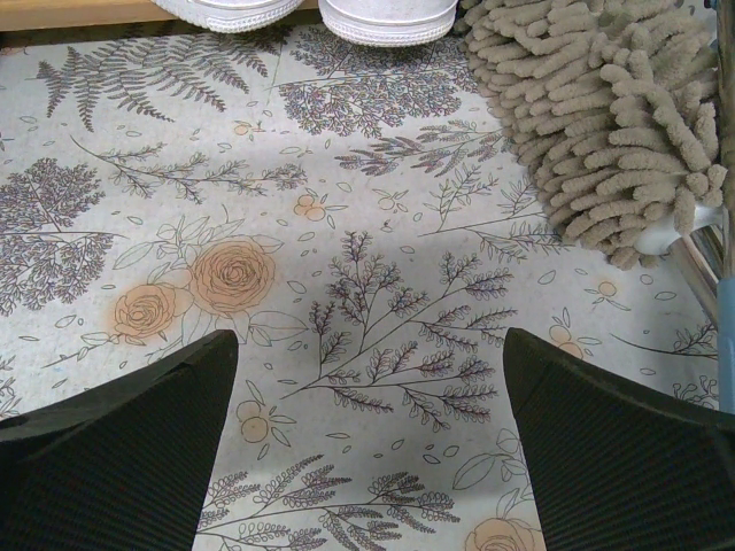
Q1. Estimate the real-world distance between pixel (179, 47) and pixel (206, 421). Roughly is fine. Write numbers in words.
A1. Twenty-five centimetres

Q2. Between pixel (206, 421) and pixel (602, 227), how much farther out is the latter? Roughly is fine. Write numbers in words.
A2. Eight centimetres

Q3. How far are pixel (640, 94) and pixel (569, 75) from each other? Roughly is fine. Write numbers in words.
A3. Four centimetres

Q4. Distance of pixel (61, 443) relative to pixel (366, 503)? Roughly is fine. Write numbers in words.
A4. Thirteen centimetres

